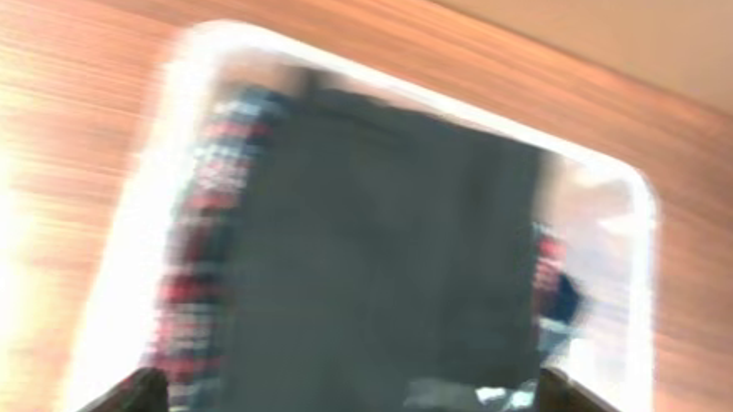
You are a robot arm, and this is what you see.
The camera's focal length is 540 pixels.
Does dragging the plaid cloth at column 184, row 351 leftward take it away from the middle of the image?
Yes.
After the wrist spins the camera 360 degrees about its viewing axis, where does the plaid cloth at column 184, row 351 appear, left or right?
Left.
